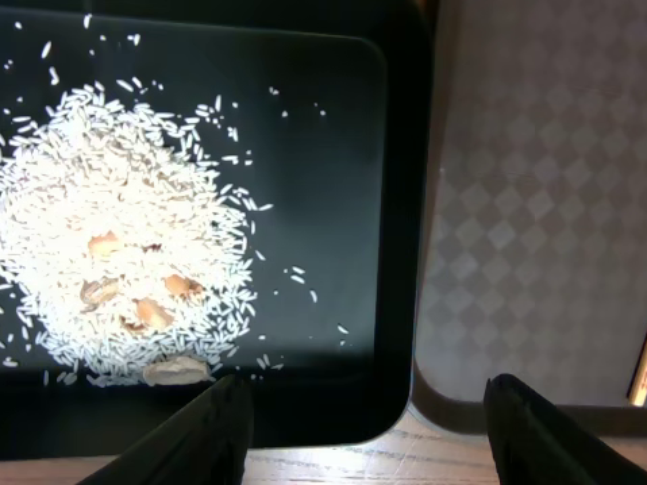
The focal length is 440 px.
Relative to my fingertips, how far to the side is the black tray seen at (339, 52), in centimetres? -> Should be 1.1 centimetres left.
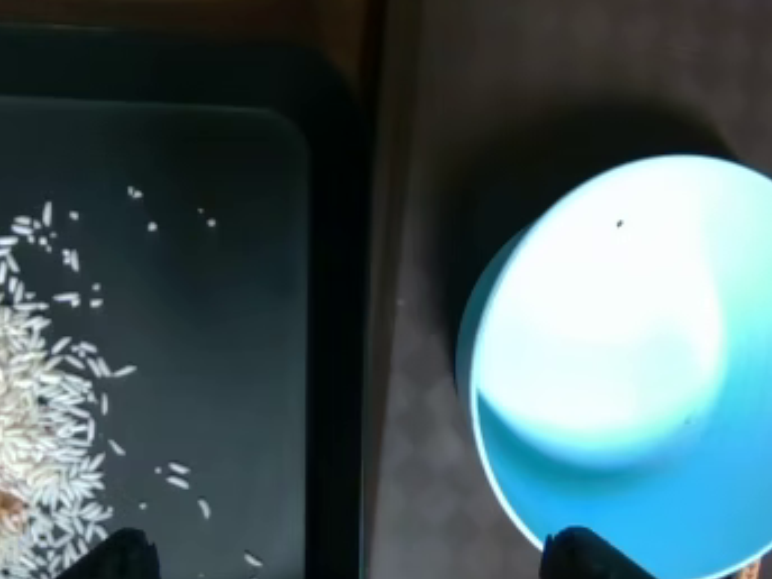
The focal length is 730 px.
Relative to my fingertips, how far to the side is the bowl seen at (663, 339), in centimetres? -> Should be 10.7 centimetres right.
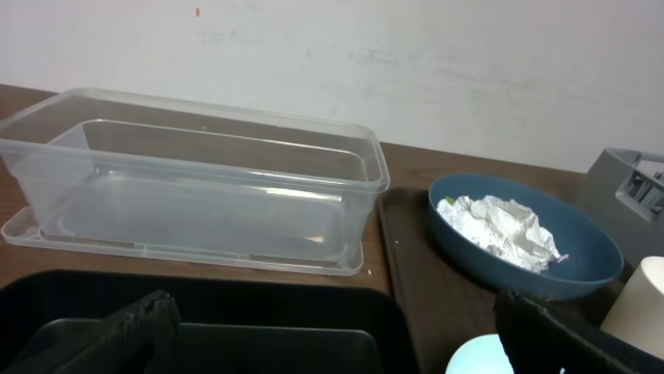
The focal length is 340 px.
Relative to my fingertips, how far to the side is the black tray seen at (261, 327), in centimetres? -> Should be 5.6 centimetres left.
